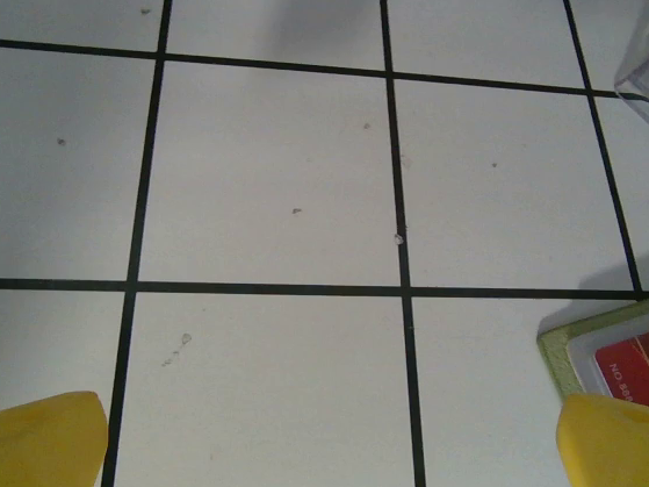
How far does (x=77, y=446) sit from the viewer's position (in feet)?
0.275

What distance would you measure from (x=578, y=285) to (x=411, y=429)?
9.1cm

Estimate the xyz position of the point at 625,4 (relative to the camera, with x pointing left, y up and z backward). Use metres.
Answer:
(-0.162, 0.128, -0.246)

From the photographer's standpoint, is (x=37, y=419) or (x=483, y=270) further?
(x=483, y=270)

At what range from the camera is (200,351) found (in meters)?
0.156

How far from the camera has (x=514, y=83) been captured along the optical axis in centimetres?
21.7

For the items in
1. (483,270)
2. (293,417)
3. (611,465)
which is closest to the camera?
(611,465)

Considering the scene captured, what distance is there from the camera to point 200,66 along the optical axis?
195mm

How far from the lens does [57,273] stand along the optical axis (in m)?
0.158

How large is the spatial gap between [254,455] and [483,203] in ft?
0.429

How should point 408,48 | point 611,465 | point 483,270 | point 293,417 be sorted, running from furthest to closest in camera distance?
1. point 408,48
2. point 483,270
3. point 293,417
4. point 611,465

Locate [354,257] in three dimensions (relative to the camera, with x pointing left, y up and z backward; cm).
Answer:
(-1.2, -0.5, -17.6)

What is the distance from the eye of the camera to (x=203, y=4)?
0.207m

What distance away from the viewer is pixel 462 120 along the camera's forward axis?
0.672 ft

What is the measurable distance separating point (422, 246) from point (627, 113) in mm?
131

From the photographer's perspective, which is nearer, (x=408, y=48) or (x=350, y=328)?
(x=350, y=328)

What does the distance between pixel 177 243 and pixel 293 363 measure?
0.060 metres

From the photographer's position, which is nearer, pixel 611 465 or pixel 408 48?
pixel 611 465

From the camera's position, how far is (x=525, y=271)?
184 millimetres

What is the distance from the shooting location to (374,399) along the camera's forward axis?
0.159 meters

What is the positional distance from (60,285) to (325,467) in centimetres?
10.9

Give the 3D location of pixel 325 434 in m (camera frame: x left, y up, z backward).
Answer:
(0.000, -0.064, -0.153)

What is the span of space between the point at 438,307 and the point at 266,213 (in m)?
0.074
